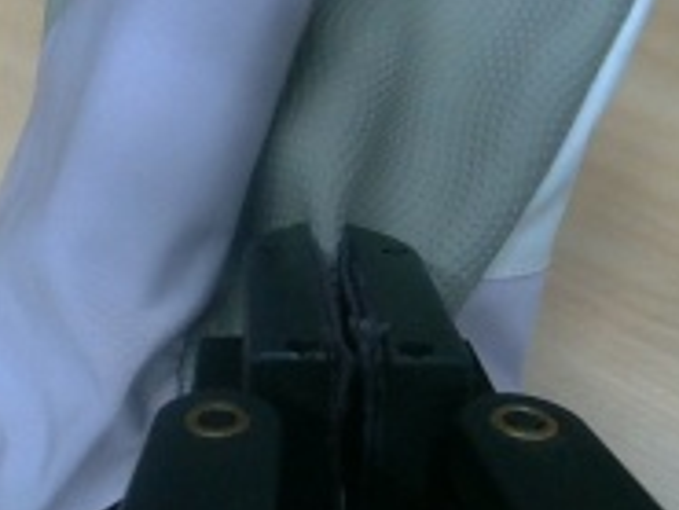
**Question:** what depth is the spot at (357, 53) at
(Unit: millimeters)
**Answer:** Somewhere near 120mm.

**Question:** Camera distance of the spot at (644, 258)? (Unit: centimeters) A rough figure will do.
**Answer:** About 18cm from the camera.

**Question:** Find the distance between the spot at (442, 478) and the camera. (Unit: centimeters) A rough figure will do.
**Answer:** I'd estimate 8cm.

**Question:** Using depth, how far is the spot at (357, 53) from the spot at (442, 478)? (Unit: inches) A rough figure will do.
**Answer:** It's about 3in.

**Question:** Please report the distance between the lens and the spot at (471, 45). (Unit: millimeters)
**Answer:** I'd say 122mm.

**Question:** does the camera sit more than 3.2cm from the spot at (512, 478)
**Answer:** yes

